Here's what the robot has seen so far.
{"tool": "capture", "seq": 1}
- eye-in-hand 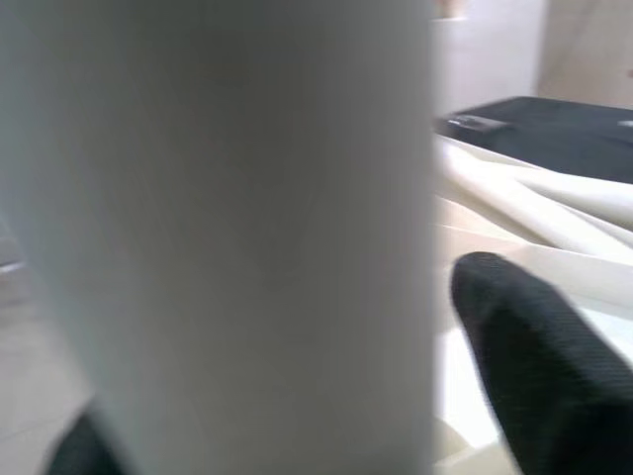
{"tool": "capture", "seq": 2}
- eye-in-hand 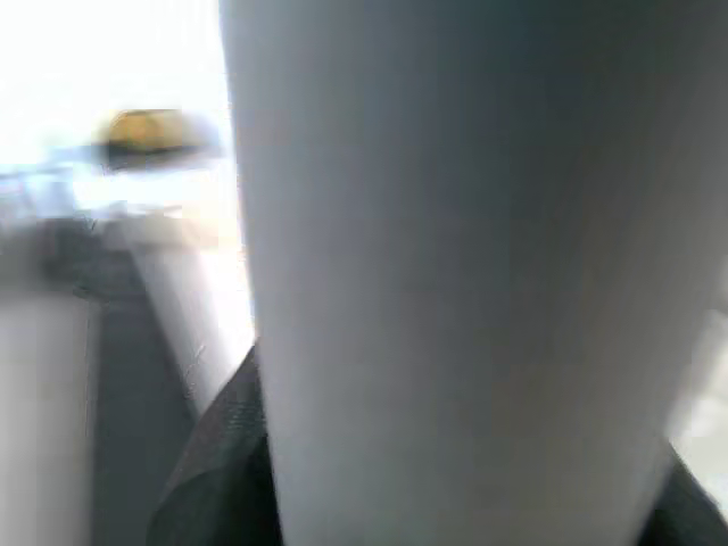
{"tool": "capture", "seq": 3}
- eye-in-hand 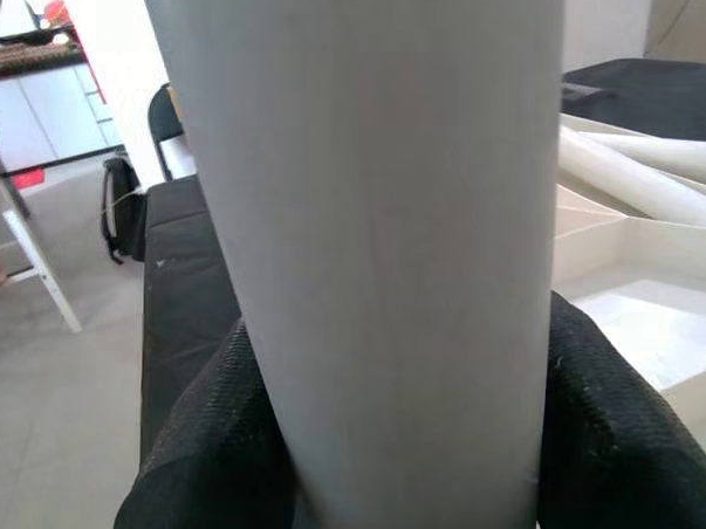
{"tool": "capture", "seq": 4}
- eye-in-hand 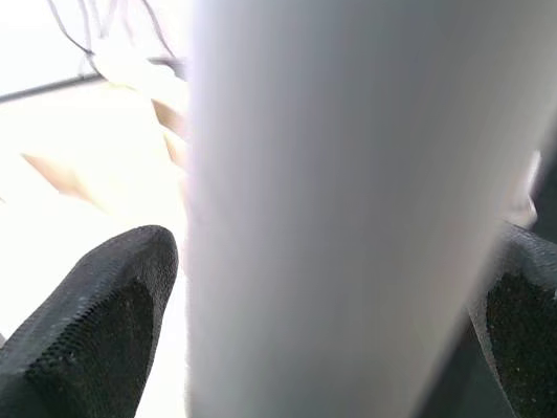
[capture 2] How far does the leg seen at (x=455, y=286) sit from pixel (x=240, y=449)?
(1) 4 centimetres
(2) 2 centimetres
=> 1
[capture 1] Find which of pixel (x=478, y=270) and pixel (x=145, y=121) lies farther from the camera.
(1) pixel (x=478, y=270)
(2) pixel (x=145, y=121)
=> 1
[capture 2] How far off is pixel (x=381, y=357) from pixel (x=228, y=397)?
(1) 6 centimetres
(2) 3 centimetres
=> 2
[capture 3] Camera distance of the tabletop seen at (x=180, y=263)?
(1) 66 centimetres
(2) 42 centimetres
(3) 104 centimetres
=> 2
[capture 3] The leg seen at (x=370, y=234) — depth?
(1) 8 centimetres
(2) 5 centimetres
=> 2
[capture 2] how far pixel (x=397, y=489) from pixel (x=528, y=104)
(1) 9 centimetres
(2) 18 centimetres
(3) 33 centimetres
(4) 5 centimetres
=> 4
